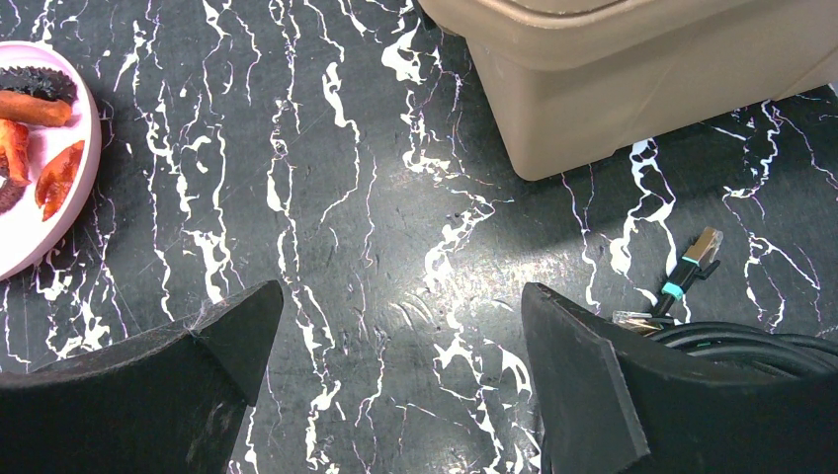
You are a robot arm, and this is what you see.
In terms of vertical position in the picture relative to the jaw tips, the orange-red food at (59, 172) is further up.
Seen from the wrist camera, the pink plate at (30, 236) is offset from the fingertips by 28 cm left.
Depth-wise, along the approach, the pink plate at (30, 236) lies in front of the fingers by 13 cm.
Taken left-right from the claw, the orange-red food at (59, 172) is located 25 cm left.
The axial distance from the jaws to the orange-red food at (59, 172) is 16 cm.
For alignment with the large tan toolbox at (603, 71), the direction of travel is right.
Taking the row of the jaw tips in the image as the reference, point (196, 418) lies below it.
